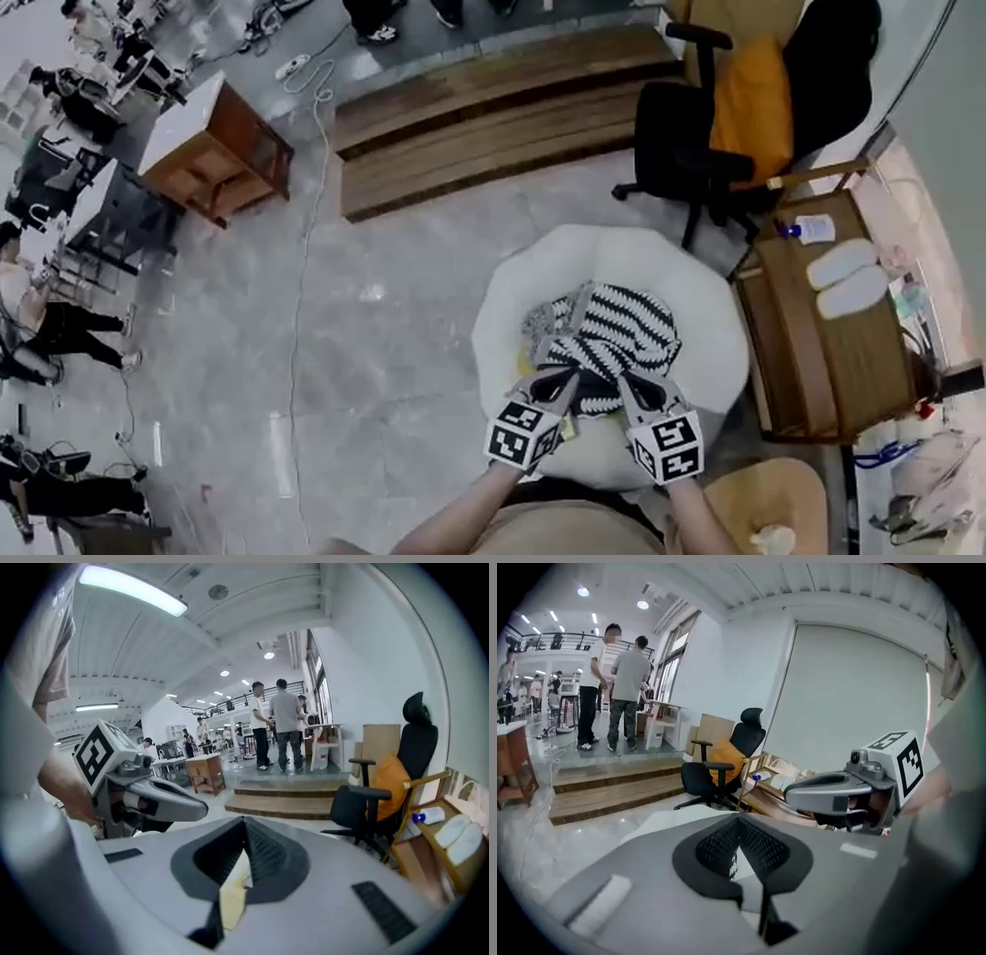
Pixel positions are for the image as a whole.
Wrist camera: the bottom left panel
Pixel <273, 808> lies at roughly 1.37 metres from the camera.
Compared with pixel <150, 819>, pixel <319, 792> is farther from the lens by 1.24 metres.
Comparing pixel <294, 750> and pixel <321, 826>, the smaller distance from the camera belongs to pixel <321, 826>.
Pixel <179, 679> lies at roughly 2.12 metres from the camera.
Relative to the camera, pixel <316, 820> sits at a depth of 1.10 metres.
